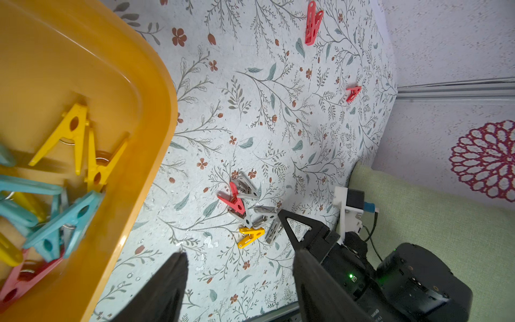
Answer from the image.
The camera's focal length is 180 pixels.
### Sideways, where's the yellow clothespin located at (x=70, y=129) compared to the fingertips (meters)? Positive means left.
+0.141

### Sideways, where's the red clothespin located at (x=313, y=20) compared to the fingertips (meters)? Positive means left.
-0.115

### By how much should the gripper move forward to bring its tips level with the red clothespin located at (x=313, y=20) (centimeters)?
29.9

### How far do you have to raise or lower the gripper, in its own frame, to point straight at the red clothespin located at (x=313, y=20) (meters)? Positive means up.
+0.146

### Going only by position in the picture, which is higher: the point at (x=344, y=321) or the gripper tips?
the gripper tips

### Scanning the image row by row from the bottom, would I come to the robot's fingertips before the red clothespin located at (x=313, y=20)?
yes

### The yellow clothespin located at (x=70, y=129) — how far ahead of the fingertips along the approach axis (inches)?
3.1

